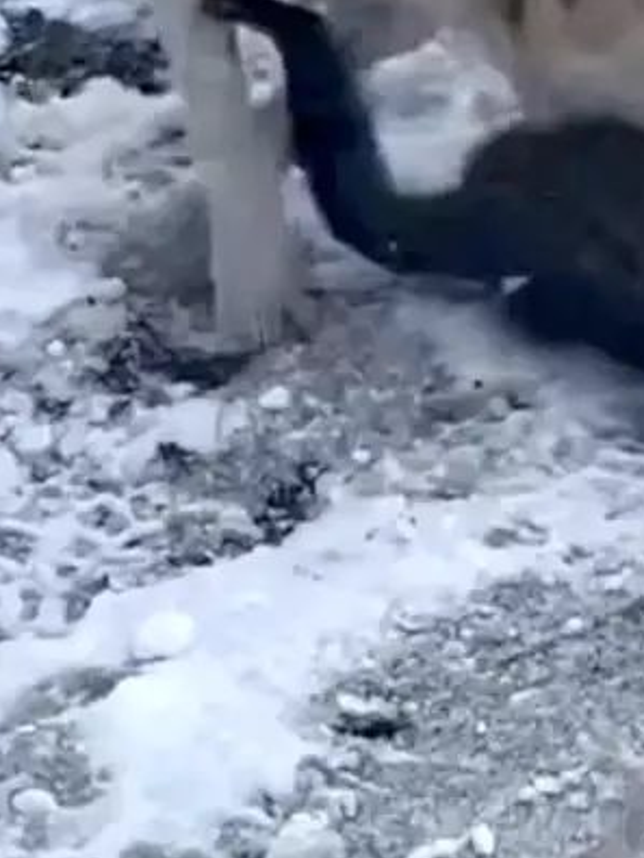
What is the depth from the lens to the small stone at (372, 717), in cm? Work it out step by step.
Edge pixels: (335, 711), (410, 727)
True size parallel to the image plane ≈ 8.9 cm
Apparent size = sqrt((410 - 335)^2 + (727 - 711)^2) = 77 px
Focal length ≈ 2970 px
Depth = focal length * true size / apparent size = 2970 * 8.9 / 77 = 343.3 cm
